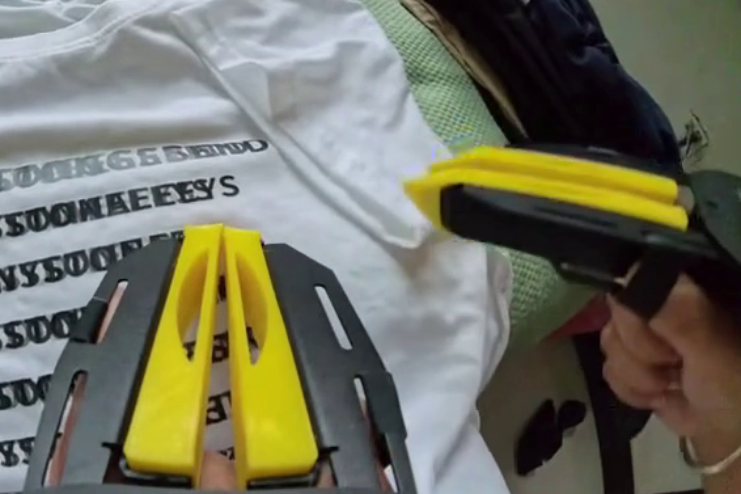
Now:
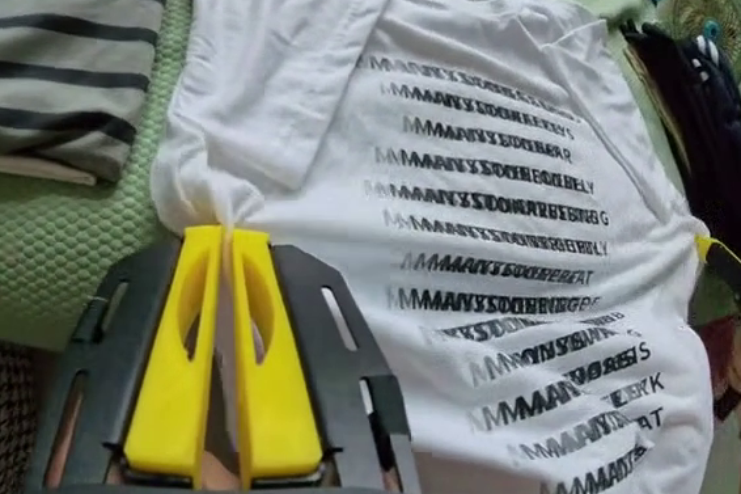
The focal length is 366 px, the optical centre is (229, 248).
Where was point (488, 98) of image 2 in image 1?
[36, 199]
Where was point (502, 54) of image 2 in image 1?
[103, 95]
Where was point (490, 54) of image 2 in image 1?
[72, 108]
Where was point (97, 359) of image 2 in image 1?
on the gripper
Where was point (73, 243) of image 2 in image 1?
out of view
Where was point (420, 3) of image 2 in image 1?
out of view
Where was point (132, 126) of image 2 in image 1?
out of view
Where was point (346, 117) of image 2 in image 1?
out of view
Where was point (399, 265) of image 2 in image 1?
out of view
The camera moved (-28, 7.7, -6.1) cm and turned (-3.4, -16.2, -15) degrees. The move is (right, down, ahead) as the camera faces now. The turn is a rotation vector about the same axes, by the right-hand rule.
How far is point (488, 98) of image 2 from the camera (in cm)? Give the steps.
In image 1: (36, 199)
Lens distortion: too large to triangulate
Estimated depth: about 27.2 cm
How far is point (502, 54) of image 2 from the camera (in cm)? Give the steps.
In image 1: (103, 95)
Lens distortion: too large to triangulate
Estimated depth: about 29.0 cm
